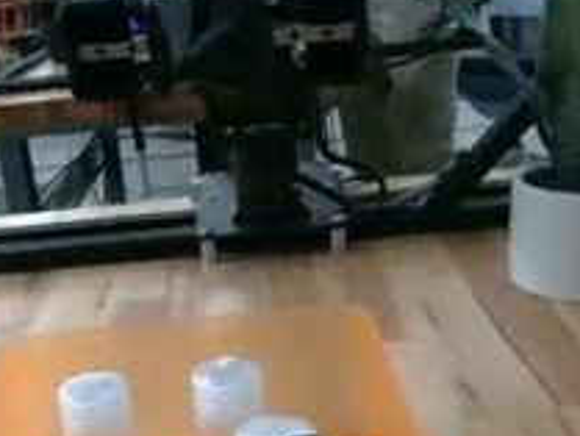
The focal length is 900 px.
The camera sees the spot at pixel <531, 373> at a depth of 20.2 in.
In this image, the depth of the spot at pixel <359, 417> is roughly 18.0 in.
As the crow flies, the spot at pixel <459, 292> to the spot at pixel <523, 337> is 3.3 in.
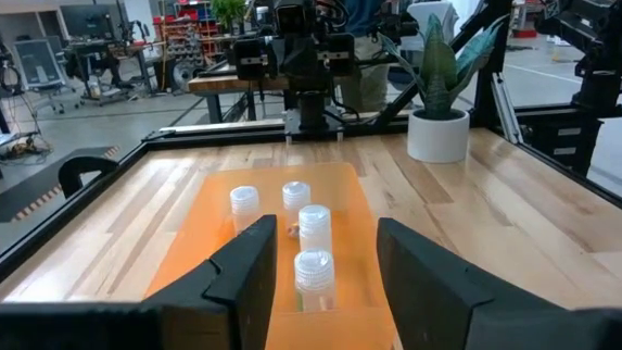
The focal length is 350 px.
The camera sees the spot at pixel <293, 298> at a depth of 13.1 in.
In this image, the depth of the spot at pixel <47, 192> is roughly 101.4 in.
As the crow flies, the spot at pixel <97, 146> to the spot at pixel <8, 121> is 65.1 in.
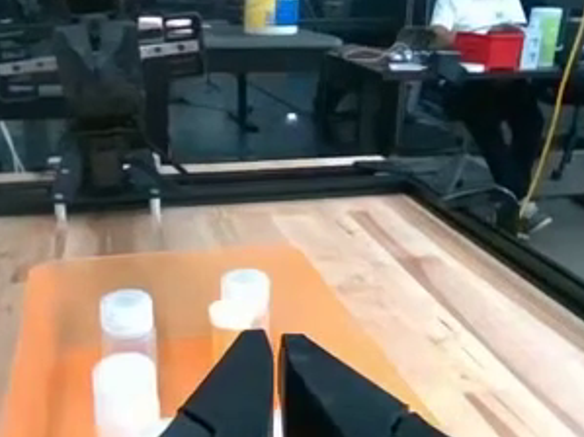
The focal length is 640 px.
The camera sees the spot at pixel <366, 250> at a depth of 25.0 in.
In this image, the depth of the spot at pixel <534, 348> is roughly 18.6 in.
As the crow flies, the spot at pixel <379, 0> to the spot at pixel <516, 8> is 30.7 in.
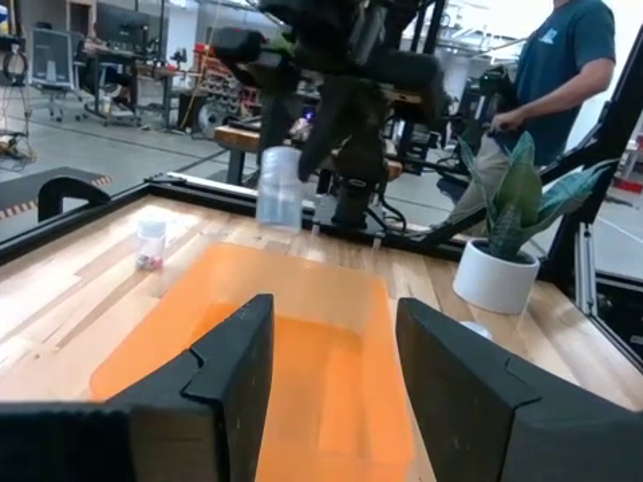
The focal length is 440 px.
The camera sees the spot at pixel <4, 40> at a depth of 143.5 in.
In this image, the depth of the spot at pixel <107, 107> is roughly 184.4 in.
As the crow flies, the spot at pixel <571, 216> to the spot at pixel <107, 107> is 198.8 in.
